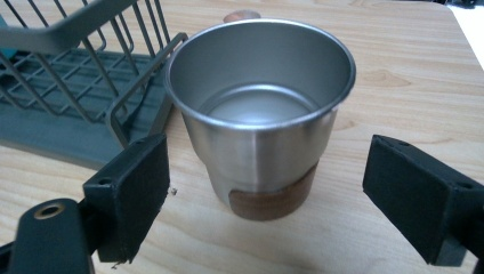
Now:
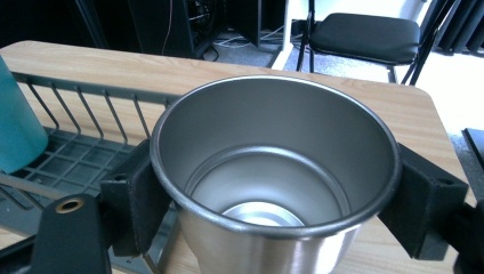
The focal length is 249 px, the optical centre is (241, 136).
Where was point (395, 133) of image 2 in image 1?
[411, 45]
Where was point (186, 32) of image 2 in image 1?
out of view
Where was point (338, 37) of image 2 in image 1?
out of view
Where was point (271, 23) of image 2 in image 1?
out of view
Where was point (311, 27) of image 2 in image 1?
out of view
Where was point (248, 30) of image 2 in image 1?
out of view
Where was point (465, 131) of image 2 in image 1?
hidden
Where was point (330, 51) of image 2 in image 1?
out of view
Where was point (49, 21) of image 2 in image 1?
out of view
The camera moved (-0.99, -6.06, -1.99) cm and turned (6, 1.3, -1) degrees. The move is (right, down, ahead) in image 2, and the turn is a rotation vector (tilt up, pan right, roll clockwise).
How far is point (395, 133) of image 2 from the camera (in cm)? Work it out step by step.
Same point in image 1: (411, 45)
Lens distortion: small
Corrected for the turn = (411, 45) rotated by (-6, -1.3, 1) degrees = (399, 77)
Disparity in y = 77 - 133 = -56 px
Pixels from centre = 77 - 136 = -59 px
Depth = (focal length · move down - pixels from centre · move ahead) / disparity = (249 · (-6.06) - (-59) · (-1.99)) / (-56) = (-1508.94 - 117.41) / (-56) = -1626.35 / (-56) = 29.0 cm
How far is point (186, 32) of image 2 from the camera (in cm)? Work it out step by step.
Same point in image 1: out of view, so can't triangulate
Estimated depth ≈ 150.3 cm
